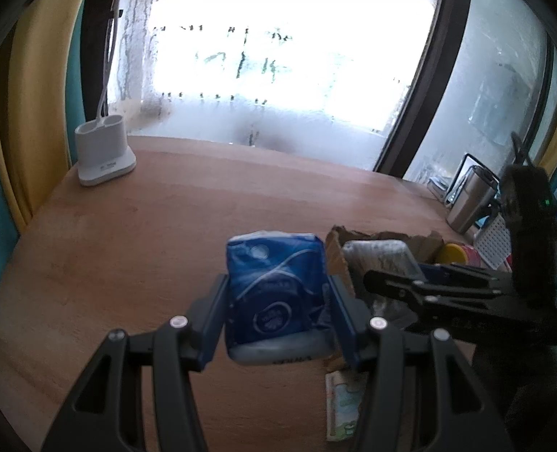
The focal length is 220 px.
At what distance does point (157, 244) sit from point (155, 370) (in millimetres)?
192

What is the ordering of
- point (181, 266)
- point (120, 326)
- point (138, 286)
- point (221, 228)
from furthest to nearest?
1. point (221, 228)
2. point (181, 266)
3. point (138, 286)
4. point (120, 326)

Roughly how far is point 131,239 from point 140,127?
363 mm

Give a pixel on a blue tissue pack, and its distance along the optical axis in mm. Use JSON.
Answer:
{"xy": [277, 291], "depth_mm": 109}

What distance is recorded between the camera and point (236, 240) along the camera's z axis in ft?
0.418

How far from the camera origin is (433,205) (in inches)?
19.35

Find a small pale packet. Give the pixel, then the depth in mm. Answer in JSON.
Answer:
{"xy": [341, 407], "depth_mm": 123}

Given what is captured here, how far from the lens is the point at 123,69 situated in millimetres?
305

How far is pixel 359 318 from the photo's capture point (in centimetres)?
8.0

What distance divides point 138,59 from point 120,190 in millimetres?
320

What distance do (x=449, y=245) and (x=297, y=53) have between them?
44.8cm

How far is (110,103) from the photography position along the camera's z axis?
13.81 inches

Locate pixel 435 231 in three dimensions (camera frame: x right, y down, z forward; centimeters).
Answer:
(20.5, 0.8, 23.8)

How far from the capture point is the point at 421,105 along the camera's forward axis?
0.414 meters

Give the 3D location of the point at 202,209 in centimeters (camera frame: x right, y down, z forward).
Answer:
(-9.7, -2.2, 27.3)

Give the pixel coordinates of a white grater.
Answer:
(493, 240)

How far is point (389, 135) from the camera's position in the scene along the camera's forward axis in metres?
0.531

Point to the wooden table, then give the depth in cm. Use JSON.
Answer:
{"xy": [134, 244], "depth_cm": 20.5}

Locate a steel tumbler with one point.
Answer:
(469, 199)

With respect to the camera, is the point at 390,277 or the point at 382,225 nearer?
the point at 390,277

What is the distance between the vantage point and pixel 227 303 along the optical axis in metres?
0.104

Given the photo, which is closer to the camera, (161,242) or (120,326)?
(120,326)
